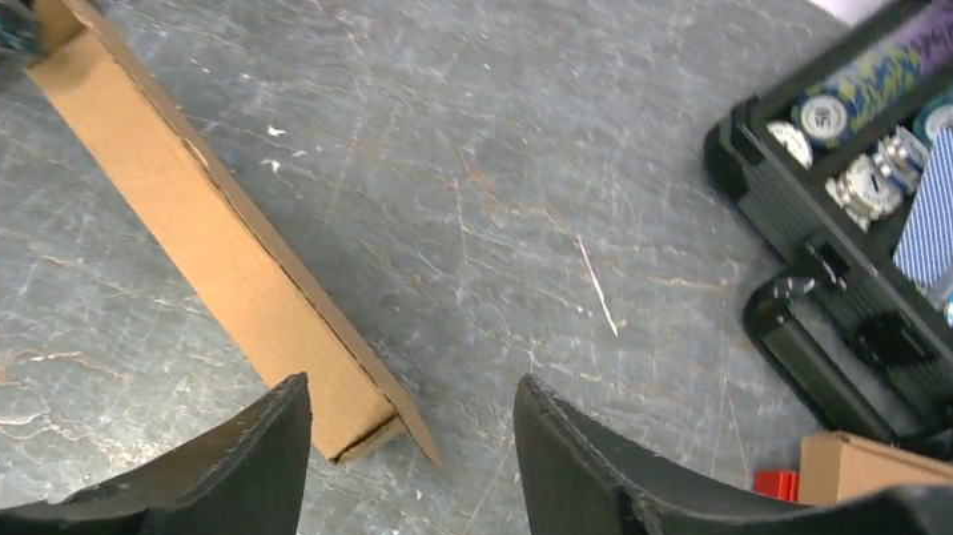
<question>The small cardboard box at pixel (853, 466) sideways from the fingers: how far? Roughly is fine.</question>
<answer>It comes to 23 centimetres to the right.</answer>
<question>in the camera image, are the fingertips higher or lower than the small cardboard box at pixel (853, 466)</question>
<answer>The fingertips are higher in the camera image.</answer>
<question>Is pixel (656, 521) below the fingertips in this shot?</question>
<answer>Yes.</answer>
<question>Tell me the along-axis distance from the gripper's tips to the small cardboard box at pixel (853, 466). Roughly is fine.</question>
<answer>5 centimetres.</answer>
